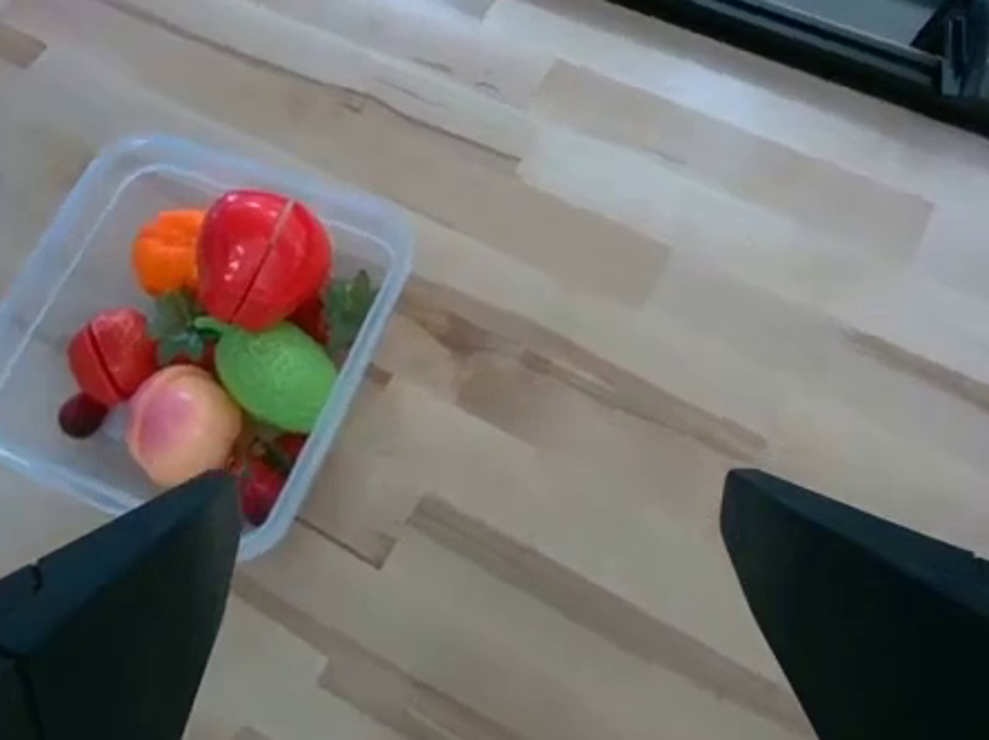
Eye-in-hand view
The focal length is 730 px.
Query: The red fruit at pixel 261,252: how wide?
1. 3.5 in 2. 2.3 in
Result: 2.
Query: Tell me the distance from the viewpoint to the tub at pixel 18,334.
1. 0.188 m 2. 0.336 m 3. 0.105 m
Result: 2.
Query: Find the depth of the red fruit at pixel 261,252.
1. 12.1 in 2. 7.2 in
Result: 1.
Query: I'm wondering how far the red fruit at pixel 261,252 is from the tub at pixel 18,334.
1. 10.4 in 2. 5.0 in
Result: 2.
